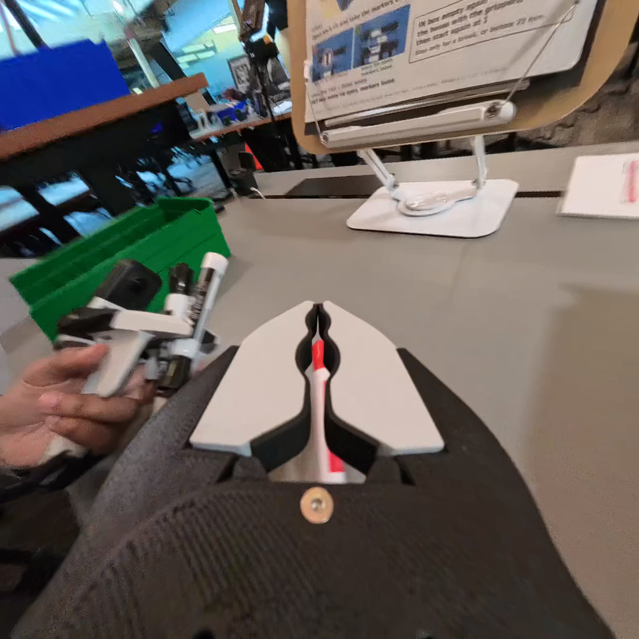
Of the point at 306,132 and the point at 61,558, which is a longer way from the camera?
The point at 306,132.
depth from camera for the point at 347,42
30.5 cm.
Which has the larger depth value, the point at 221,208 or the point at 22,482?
The point at 221,208.
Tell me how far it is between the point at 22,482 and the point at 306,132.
46.6 cm.
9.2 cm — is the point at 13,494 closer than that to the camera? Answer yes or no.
No.
